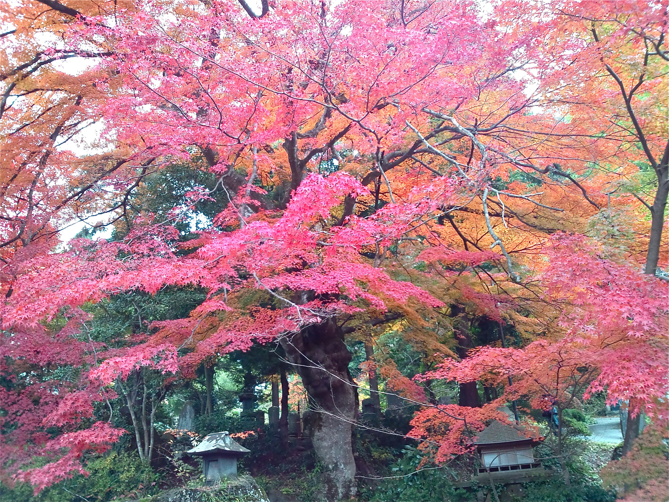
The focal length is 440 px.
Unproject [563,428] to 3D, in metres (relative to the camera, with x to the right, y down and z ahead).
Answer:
(5.64, 4.36, 10.77)

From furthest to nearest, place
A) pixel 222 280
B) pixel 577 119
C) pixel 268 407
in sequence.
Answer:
1. pixel 268 407
2. pixel 222 280
3. pixel 577 119

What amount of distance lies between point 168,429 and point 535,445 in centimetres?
807

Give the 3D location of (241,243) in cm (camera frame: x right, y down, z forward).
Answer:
(-140, -12, 660)

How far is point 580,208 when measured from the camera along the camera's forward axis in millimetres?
8867

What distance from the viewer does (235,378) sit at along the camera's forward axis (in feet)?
49.6

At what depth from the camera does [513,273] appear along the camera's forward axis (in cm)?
407

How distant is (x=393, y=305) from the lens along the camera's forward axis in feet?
26.1

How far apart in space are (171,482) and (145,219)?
572 centimetres

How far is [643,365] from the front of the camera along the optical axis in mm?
4383

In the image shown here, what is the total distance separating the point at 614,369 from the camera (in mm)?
4477

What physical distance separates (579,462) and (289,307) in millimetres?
6192

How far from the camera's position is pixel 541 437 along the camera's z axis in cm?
703

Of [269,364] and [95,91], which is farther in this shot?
[269,364]

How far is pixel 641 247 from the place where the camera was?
7.37 m

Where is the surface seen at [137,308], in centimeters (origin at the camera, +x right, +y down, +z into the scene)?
(-461, 134, 1021)

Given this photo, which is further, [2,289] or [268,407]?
[268,407]

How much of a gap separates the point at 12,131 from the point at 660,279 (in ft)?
33.7

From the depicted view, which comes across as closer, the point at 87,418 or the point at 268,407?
the point at 87,418

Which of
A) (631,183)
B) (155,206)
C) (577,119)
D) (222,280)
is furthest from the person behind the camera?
(155,206)

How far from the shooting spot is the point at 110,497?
8.65 m

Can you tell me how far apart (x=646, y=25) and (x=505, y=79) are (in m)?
2.66

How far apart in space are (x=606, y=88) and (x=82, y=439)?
10.0m
